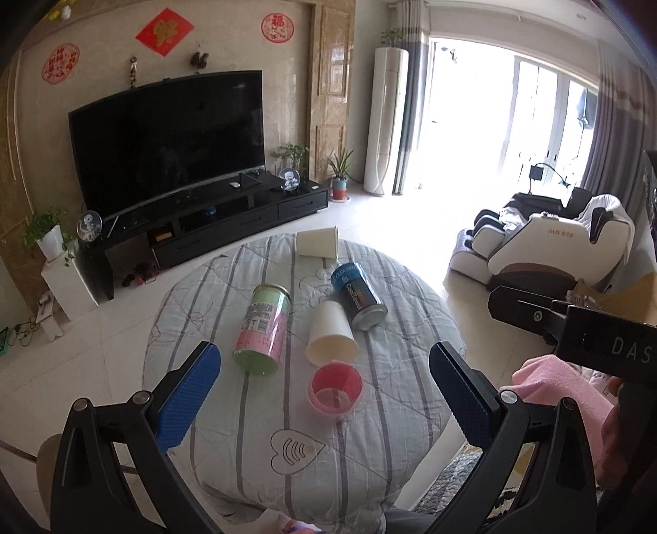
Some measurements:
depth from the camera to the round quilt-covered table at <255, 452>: 0.25 m
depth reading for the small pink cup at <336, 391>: 0.33 m
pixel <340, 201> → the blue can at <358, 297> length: 2.29 m
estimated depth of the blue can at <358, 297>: 0.40 m
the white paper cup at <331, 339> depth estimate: 0.33 m
